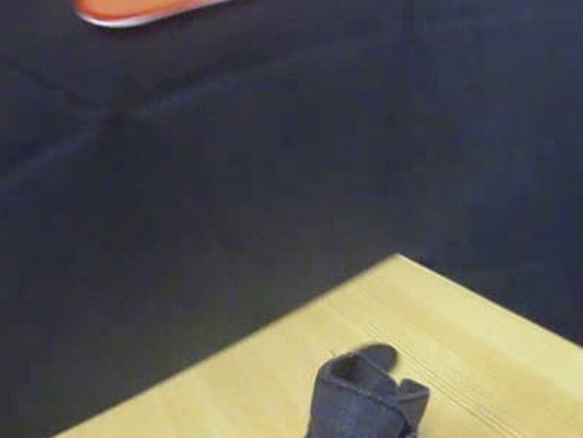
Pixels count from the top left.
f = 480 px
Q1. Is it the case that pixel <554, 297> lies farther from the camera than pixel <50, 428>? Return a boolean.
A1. true

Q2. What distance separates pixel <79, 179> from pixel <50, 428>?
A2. 10.5 inches

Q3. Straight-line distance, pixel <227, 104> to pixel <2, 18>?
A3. 7.2 inches

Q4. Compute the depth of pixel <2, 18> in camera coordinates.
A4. 9.2 inches

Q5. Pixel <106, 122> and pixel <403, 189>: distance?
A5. 11.2 inches

